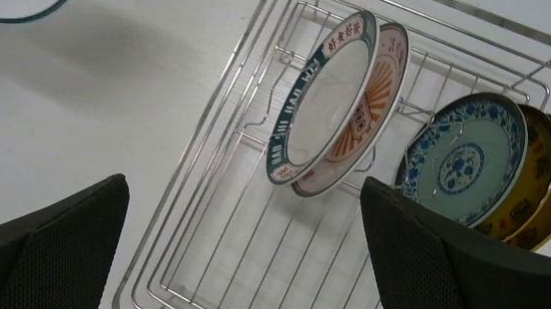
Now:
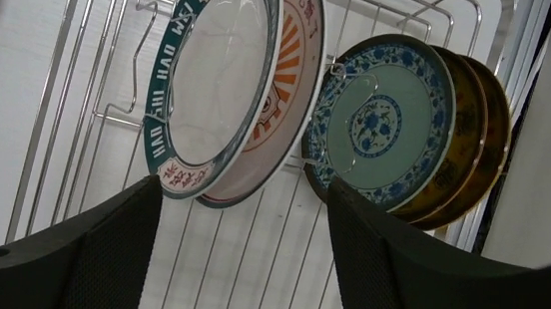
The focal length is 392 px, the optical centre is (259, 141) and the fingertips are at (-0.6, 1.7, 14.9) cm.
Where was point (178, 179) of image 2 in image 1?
[287, 175]
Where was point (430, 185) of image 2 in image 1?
[507, 219]
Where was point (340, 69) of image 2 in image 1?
[436, 123]
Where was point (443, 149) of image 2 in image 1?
[512, 179]
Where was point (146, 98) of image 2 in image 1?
[273, 126]
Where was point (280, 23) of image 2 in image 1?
[373, 61]
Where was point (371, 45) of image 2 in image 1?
[464, 102]
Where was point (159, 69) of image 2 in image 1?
[287, 105]
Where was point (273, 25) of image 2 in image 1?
[368, 64]
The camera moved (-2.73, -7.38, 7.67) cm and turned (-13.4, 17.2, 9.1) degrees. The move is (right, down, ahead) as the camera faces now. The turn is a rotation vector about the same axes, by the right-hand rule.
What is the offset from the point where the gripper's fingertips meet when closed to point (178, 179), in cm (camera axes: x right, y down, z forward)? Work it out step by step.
Match in image 1: (287, 175)
Lens distortion: small
With the camera's turn undone = (287, 175) rotated by (13.4, -17.2, -9.1) degrees = (165, 87)
Disparity in y = 87 - 179 = -92 px
Pixels from centre = 87 - 141 = -54 px
Depth = (focal length * move down - pixels from centre * move ahead) / disparity = (392 * (-7.38) - (-54) * 7.67) / (-92) = (-2892.96 - (-414.18)) / (-92) = -2478.78 / (-92) = 26.9 cm
Right of the camera = (x - centre x) * depth / focal length = (178 - 259) * 26.9 / 392 = -5.6 cm
Down from the camera = (y - centre y) * depth / focal length = (179 - 141) * 26.9 / 392 = 2.6 cm
From the fingertips = (right, down, depth) - fingertips = (-5.6, 2.6, 26.9) - (-0.6, 1.7, 14.9) = (-5.0, 0.9, 12.0) cm
Is that point where the fingertips would close? no
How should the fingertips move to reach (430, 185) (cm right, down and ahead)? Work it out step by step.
Match in image 1: (507, 219)
Lens distortion: small
With the camera's turn undone = (507, 219) rotated by (13.4, -17.2, -9.1) degrees = (365, 96)
Disparity in y = 96 - 185 = -89 px
Pixels from centre = 96 - 141 = -45 px
Depth = (focal length * move down - pixels from centre * move ahead) / disparity = (392 * (-7.38) - (-45) * 7.67) / (-89) = (-2892.96 - (-345.15)) / (-89) = -2547.81 / (-89) = 28.6 cm
Right of the camera = (x - centre x) * depth / focal length = (430 - 259) * 28.6 / 392 = 12.5 cm
Down from the camera = (y - centre y) * depth / focal length = (185 - 141) * 28.6 / 392 = 3.2 cm
From the fingertips = (right, down, depth) - fingertips = (12.5, 3.2, 28.6) - (-0.6, 1.7, 14.9) = (13.1, 1.5, 13.7) cm
Is that point where the fingertips would close? no
